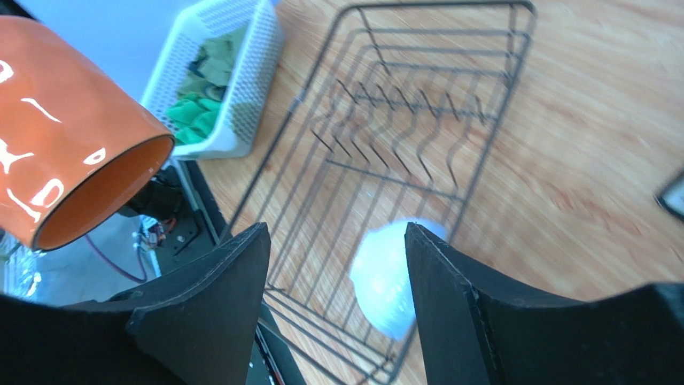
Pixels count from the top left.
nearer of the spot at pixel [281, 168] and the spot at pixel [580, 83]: The spot at pixel [580, 83]
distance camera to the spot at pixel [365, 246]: 12.6 inches
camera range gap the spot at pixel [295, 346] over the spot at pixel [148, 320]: 15.1 inches
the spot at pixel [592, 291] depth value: 12.8 inches
